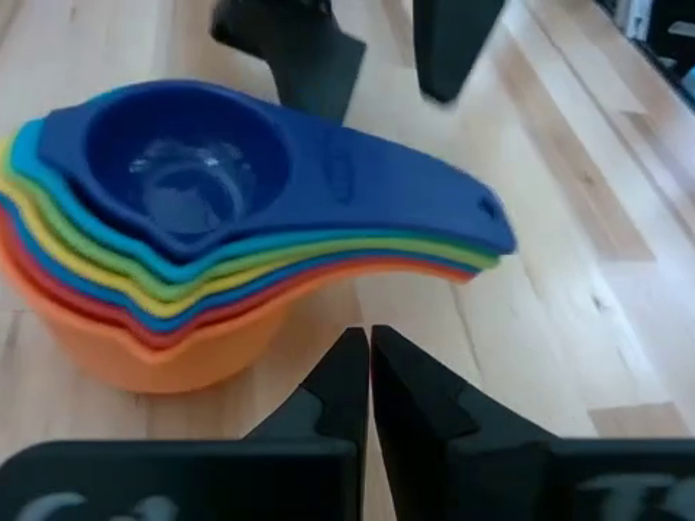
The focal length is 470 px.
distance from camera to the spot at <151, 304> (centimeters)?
9.9
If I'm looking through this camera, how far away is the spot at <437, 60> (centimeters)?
13.2
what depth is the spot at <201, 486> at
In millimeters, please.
35
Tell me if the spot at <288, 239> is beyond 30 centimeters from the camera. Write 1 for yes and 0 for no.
0
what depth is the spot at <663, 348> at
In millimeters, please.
231
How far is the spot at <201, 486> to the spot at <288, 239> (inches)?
3.1
